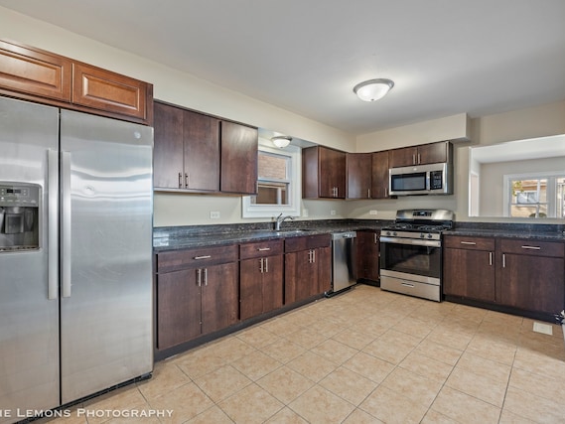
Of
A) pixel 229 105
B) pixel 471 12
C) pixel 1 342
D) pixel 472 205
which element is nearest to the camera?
pixel 1 342

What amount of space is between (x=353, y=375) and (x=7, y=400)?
84.0 inches

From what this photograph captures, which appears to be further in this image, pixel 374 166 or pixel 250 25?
pixel 374 166

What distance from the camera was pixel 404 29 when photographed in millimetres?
2092

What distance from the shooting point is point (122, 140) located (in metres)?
1.83

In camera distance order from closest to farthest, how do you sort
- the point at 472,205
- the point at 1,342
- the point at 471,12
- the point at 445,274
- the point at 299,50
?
1. the point at 1,342
2. the point at 471,12
3. the point at 299,50
4. the point at 445,274
5. the point at 472,205

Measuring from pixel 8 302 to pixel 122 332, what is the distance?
657mm

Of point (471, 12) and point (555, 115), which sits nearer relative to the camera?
point (471, 12)

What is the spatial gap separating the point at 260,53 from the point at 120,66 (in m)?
1.19

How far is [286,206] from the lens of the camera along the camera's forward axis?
4.19 m

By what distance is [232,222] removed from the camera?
11.2 feet

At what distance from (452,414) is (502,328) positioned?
5.90ft

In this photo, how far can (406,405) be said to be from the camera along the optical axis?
179 centimetres

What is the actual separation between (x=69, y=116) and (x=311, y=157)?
3194 millimetres

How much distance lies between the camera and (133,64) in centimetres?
236

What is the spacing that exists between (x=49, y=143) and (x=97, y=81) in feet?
1.72

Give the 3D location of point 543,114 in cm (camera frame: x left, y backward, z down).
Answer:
(-324, -364, -121)

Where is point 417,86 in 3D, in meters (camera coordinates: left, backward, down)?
(-1.44, -3.07, -1.34)

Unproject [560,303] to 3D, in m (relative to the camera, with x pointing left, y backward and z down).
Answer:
(-2.92, -3.09, 0.96)

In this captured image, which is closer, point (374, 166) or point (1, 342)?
point (1, 342)

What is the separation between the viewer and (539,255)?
3190 mm

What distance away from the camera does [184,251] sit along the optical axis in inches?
91.0

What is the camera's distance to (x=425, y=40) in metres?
2.23
